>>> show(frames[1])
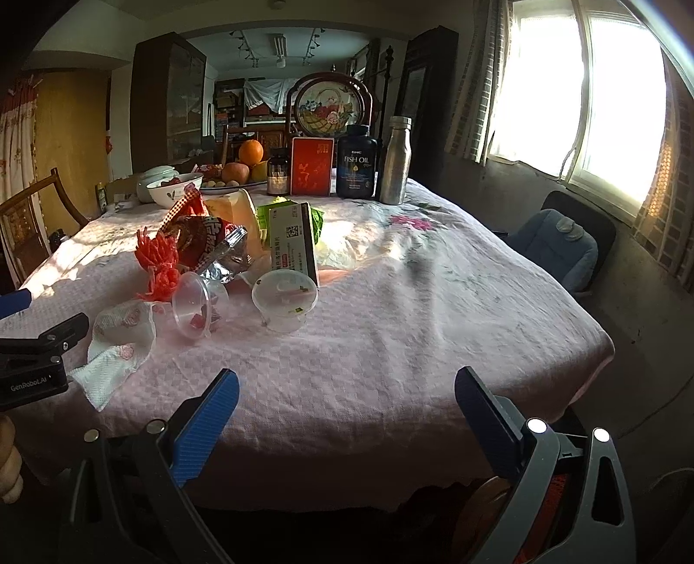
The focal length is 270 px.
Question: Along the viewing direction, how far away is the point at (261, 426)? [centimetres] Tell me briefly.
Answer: It's 14.8 cm away.

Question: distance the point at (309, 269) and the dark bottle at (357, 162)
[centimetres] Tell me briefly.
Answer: 40.3 cm or so.

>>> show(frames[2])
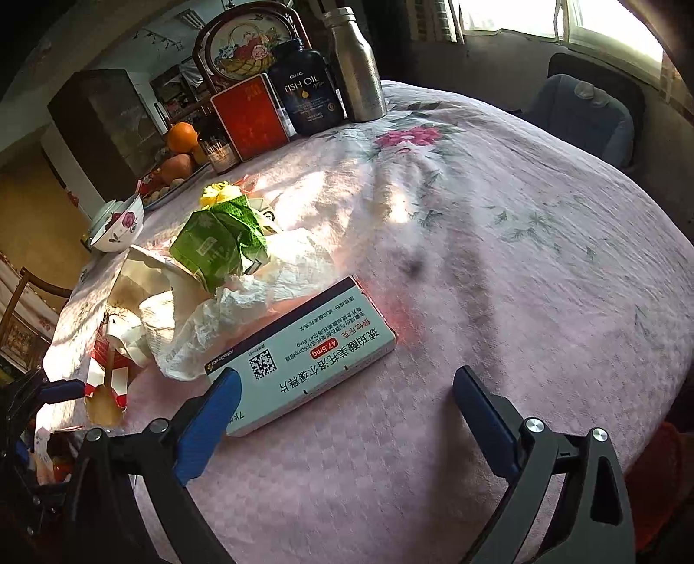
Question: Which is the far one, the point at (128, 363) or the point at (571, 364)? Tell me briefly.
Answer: It's the point at (128, 363).

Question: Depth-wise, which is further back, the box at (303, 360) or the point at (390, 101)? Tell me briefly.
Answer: The point at (390, 101) is the farther one.

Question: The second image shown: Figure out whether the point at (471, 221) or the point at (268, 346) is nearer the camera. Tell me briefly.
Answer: Closer: the point at (268, 346)

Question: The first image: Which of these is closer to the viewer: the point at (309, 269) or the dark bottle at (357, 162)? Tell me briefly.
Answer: Should be the point at (309, 269).

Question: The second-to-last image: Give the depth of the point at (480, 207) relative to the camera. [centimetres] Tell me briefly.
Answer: Somewhere near 144.1 cm.

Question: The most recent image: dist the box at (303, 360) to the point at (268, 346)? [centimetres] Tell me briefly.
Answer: That's roughly 2.3 cm.

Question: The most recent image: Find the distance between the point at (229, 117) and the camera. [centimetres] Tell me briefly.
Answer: That's 34.6 cm.

